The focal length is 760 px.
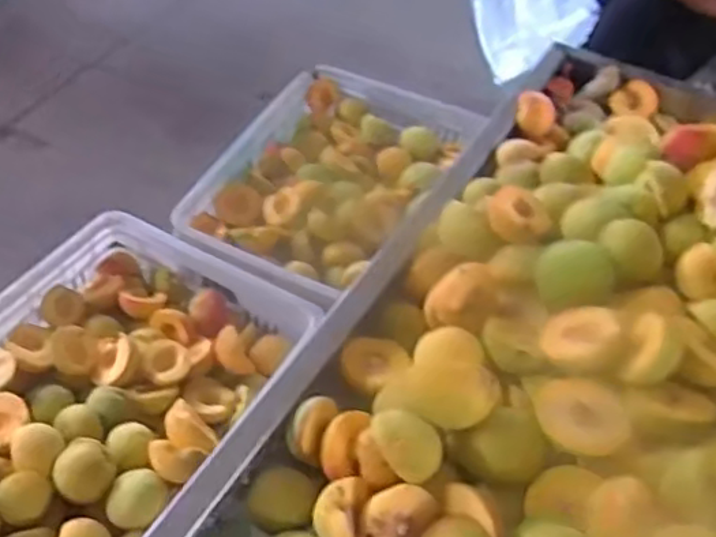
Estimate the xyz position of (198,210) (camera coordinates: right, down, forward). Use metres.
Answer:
(-0.238, -0.085, 1.105)

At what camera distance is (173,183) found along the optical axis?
149.4 centimetres

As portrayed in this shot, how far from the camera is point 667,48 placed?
1.26 meters

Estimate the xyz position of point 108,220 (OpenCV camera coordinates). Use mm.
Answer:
(-347, -67, 1019)

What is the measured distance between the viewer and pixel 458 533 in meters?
0.60

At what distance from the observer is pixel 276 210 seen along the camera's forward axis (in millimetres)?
1144

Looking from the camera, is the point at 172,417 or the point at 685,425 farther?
the point at 172,417

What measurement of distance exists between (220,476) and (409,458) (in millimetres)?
151

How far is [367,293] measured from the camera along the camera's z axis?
746mm

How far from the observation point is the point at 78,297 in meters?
0.96

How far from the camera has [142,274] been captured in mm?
1046

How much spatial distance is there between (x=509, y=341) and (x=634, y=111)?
0.55m

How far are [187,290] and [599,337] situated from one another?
22.61 inches

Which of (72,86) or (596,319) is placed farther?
(72,86)

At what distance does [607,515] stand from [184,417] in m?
0.45

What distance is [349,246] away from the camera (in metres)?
1.10

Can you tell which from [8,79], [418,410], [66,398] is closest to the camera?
[418,410]

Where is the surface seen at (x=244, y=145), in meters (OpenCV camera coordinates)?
(-0.189, -0.199, 1.241)

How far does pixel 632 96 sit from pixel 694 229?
0.39 meters

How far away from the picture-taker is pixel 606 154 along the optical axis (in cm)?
92.1

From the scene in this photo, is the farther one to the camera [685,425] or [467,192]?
[467,192]

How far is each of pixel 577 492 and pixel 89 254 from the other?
2.270ft

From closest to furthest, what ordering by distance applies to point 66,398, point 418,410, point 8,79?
point 418,410
point 66,398
point 8,79
